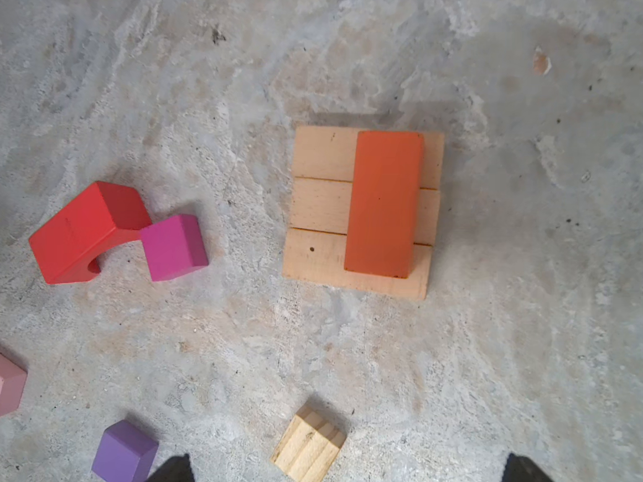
<question>To head to the small tan cube at <310, 448>, should the orange block at <383, 205> move down or up in the image?</question>
<answer>Down</answer>
<question>Would you say the claw sits to the left of the orange block at <383, 205>? True or false?</question>
<answer>True</answer>
<question>Should the gripper move to the right or to the left in order to pull away from the small tan cube at <310, 448>?</question>
<answer>Right</answer>
